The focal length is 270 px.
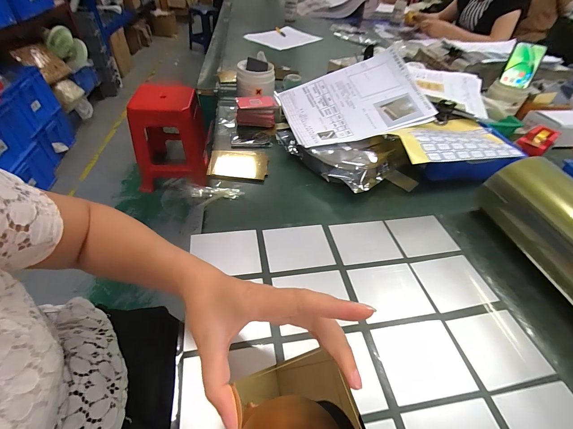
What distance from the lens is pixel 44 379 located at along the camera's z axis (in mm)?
217

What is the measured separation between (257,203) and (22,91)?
1.643 m

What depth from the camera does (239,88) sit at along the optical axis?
665 millimetres

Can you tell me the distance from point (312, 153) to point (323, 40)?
0.905 m

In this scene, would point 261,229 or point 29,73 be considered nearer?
point 261,229

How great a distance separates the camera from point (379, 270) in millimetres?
402

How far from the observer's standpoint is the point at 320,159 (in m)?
0.520

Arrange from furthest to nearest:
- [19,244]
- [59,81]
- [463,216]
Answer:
[59,81] > [463,216] > [19,244]

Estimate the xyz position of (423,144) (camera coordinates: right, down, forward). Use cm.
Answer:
(25.1, -12.8, 49.4)

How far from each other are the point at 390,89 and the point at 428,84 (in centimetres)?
24.1

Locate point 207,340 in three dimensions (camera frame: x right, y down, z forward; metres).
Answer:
(-0.060, 0.095, 0.204)

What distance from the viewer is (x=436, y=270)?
0.408m

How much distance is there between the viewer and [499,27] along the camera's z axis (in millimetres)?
1157

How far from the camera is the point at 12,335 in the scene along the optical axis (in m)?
0.196

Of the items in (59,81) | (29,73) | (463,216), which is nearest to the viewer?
(463,216)

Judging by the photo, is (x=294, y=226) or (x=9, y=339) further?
(x=294, y=226)

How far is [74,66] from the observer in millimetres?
1901

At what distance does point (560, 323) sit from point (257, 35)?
1.246 m

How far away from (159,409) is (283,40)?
130.5 cm

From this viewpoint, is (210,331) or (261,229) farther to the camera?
(261,229)

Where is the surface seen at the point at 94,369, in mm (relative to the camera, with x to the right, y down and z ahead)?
(-241, 195, 337)

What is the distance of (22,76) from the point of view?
1.380 meters

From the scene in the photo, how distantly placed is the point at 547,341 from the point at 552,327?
0.024 meters
